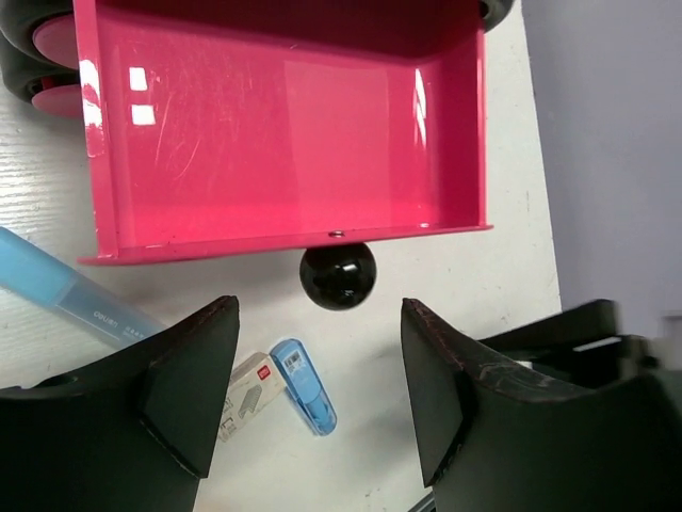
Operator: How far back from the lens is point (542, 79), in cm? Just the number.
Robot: 58.0
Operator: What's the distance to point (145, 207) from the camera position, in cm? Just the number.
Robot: 14.2
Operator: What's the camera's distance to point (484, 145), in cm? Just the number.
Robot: 20.4
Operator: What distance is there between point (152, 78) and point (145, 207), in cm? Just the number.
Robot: 4.3
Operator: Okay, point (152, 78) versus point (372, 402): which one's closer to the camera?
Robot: point (152, 78)
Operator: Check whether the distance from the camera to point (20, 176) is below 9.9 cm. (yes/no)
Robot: no
